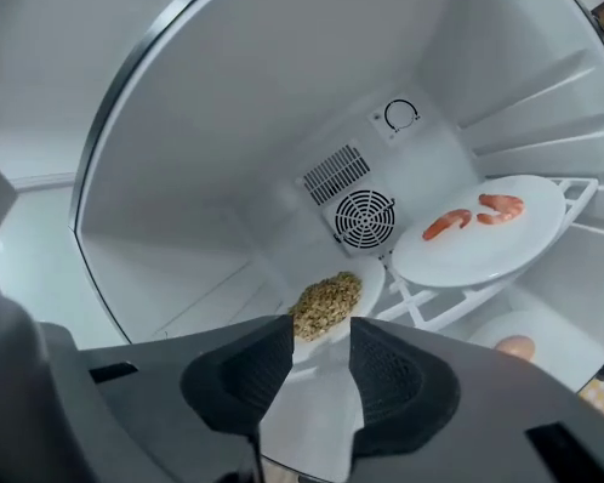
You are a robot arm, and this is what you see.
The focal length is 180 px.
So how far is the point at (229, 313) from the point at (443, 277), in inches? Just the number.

8.3

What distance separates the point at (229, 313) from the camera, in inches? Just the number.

7.9

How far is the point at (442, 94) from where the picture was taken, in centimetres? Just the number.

14.5

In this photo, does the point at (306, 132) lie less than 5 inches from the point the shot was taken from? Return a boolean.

false

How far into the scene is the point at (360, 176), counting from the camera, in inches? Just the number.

8.9

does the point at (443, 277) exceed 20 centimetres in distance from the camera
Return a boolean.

false

